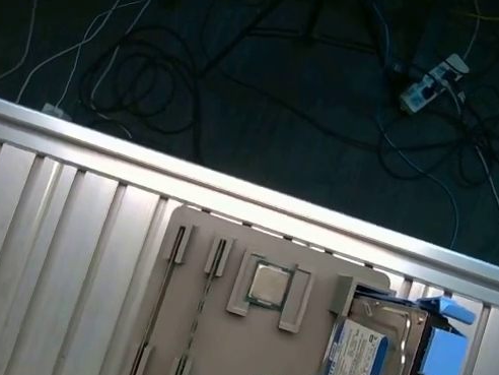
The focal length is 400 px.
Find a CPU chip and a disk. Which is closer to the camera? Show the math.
CPU chip: pixel (266, 284), depth: about 35.0 cm
Disk: pixel (367, 366), depth: about 26.2 cm
Compare the depths: 26.2 < 35.0
Closer: disk
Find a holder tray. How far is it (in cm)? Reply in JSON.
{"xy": [215, 342], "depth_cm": 35.5}
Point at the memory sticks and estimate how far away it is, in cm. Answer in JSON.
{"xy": [156, 307], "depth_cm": 34.6}
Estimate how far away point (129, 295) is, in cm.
36.2
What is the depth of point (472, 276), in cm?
38.0
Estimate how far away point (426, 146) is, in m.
1.220
